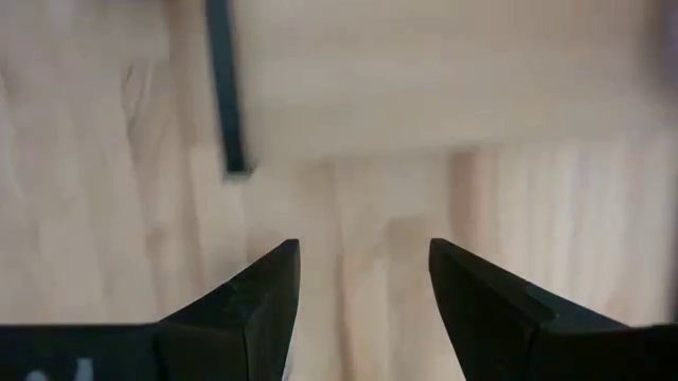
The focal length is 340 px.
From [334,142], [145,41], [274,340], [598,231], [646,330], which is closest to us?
[646,330]

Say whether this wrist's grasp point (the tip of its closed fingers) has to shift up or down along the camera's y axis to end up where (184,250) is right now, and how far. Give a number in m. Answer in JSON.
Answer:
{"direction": "down", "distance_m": 0.038}

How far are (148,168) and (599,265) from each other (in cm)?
48.2

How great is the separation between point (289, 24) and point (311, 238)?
0.698ft

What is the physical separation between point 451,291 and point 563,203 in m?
0.349

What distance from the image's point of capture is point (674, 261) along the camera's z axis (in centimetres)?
38.8

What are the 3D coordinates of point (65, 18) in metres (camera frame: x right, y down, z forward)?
(-0.229, -0.146, 0.286)

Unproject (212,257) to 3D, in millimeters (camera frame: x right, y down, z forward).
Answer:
(-120, 64, 329)

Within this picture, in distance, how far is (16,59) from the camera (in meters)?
0.286

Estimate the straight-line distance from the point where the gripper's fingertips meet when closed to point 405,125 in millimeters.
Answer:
97

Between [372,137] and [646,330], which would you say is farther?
[372,137]

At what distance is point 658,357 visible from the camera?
0.039 metres

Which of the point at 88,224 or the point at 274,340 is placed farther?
the point at 88,224

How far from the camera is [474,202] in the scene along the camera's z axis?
1.163 feet

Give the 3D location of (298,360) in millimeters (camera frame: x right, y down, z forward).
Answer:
(-41, 178, 358)

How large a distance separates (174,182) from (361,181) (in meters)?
0.176

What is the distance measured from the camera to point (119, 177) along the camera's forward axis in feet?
1.011

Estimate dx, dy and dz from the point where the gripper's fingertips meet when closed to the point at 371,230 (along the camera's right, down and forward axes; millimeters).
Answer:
(24, 21, 237)

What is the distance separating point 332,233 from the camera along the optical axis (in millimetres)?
342

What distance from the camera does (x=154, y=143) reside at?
1.011 ft

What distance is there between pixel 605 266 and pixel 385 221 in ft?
0.858

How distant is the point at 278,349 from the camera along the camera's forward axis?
0.080 metres

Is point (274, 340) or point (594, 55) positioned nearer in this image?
point (274, 340)

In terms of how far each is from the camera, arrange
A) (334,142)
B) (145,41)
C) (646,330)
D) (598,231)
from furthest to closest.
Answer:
(598,231)
(145,41)
(334,142)
(646,330)

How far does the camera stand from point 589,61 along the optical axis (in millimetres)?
191

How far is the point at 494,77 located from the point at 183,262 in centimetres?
30.1

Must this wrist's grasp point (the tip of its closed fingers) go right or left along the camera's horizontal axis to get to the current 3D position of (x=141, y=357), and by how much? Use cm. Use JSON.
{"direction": "left", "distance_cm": 3.0}
